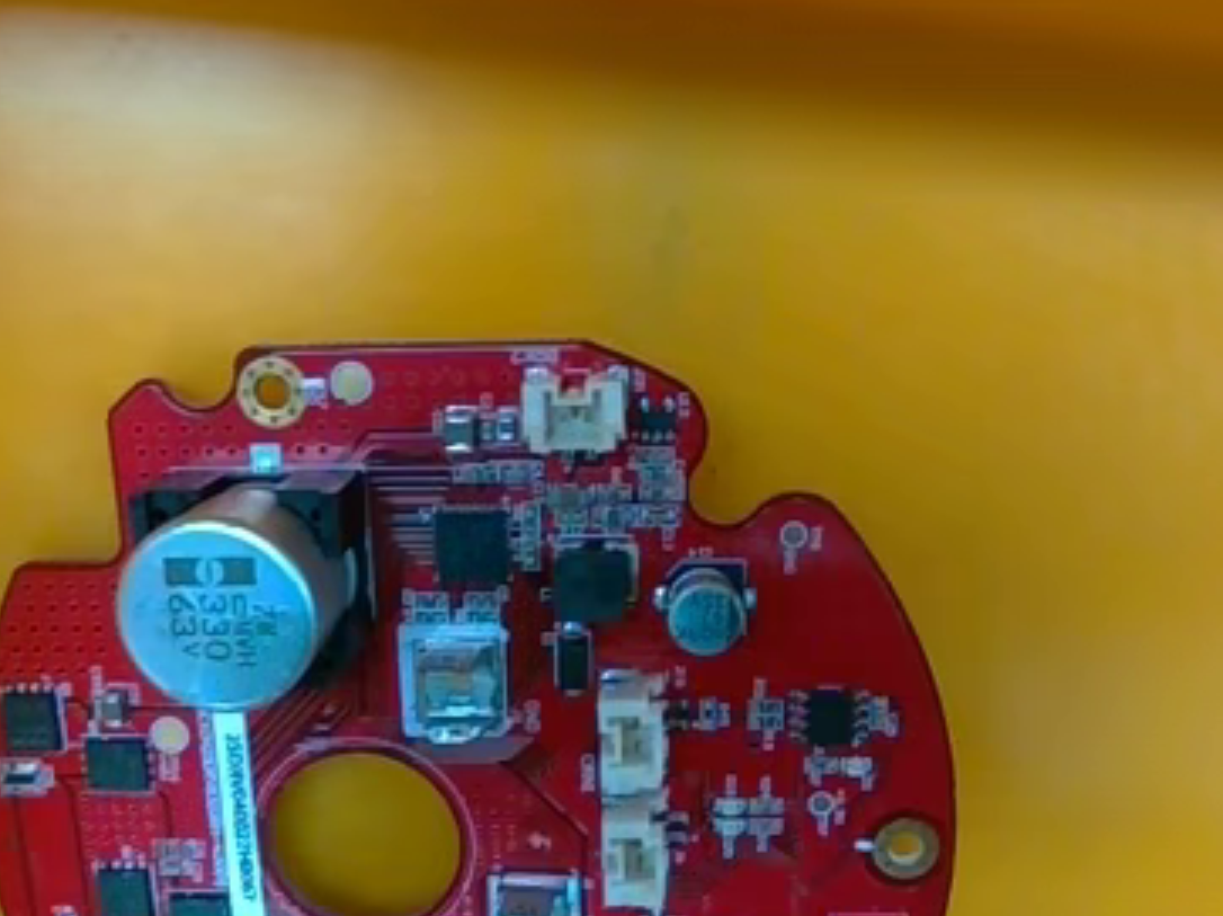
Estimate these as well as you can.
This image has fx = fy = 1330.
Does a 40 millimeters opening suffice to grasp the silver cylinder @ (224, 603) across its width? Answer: yes
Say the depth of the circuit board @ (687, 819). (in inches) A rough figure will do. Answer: ~5 inches
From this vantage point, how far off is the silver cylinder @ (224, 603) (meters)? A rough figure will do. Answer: ~0.10 meters
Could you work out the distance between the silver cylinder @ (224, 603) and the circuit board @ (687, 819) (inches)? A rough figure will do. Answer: ~2 inches
